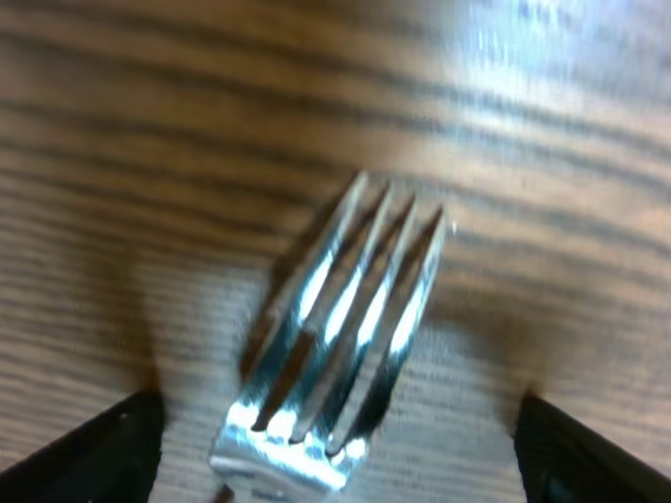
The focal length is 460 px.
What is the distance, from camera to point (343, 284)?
0.082m

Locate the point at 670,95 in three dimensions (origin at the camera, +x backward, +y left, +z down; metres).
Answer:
(-0.067, -0.050, -0.023)

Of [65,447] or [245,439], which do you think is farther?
[245,439]

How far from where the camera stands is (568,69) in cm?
6.6

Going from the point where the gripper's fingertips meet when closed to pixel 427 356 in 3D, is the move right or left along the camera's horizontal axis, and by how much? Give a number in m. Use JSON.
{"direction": "right", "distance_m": 0.017}

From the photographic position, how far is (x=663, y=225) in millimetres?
75

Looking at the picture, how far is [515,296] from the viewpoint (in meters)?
0.082

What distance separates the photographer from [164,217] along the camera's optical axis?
0.077 metres

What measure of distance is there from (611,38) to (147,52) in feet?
0.220

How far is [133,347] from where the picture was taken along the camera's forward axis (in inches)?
3.50

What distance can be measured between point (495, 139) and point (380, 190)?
0.064 feet

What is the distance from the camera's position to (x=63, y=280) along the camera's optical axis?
0.273 feet

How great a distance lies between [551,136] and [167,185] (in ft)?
0.203

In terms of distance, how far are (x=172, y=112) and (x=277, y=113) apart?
0.016m

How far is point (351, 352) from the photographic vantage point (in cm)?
8.7

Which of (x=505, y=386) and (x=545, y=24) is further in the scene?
(x=505, y=386)

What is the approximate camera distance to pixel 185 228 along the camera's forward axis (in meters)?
0.078

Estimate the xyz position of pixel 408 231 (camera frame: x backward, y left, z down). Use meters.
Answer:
(-0.077, -0.012, -0.003)

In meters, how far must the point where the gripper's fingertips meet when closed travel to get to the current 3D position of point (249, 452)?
0.021

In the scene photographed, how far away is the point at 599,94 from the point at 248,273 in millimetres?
63

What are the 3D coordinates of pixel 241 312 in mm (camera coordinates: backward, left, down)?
(-84, 17, 11)

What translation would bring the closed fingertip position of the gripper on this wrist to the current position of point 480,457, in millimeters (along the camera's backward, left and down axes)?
(-4, -32, 11)

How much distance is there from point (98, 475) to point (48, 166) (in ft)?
0.165
